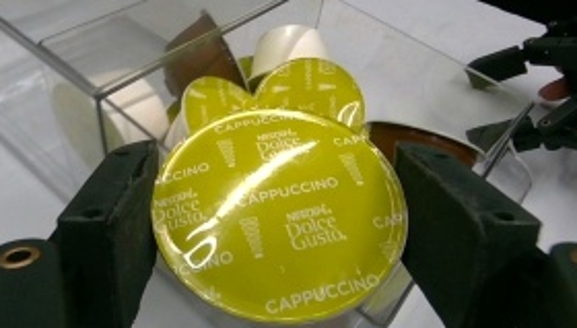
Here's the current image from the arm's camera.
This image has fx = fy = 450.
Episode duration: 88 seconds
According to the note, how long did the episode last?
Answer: The episode lasted 88 seconds.
farther from camera: the spot at pixel (573,219) or the round capsule located at (279,215)?
Answer: The spot at pixel (573,219).
Now find how far the spot at pixel (472,225) is from the spot at pixel (279,219).
Answer: About 3.4 cm.
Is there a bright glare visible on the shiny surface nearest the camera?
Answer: Yes, a bright white glare
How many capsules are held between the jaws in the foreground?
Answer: One
Depth to the spot at pixel (318,240), please.
Answer: About 8.9 cm.
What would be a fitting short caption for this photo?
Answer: Robot gripper holding a coffee capsule
